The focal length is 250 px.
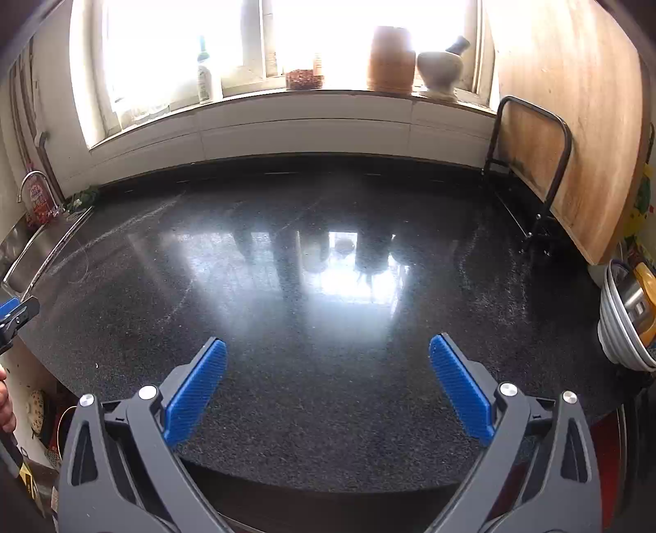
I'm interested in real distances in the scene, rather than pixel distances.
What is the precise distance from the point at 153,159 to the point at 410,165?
2.002ft

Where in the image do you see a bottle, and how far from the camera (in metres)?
(203,69), 0.346 metres

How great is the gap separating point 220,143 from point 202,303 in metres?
0.374

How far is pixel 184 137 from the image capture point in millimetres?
441

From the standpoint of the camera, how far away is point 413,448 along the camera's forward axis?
0.159 m

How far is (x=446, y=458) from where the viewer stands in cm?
14.8

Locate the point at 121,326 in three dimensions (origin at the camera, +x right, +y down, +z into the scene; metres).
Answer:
(-0.268, 0.074, 0.234)

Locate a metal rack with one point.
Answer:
[564,158]

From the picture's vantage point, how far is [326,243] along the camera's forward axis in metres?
0.333

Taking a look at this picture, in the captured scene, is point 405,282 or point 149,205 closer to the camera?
point 405,282

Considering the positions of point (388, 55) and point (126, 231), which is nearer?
point (388, 55)

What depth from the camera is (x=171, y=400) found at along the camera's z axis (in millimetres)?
61

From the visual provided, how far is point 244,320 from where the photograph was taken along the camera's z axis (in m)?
0.250

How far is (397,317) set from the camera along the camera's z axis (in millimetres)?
251

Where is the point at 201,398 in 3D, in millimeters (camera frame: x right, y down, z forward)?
(-49, 49, 77)

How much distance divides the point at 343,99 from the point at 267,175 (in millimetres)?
219

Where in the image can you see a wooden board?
(574, 123)

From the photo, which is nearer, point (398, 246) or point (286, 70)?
point (398, 246)

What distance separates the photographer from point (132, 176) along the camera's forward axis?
49.8 cm

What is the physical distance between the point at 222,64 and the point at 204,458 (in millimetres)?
673
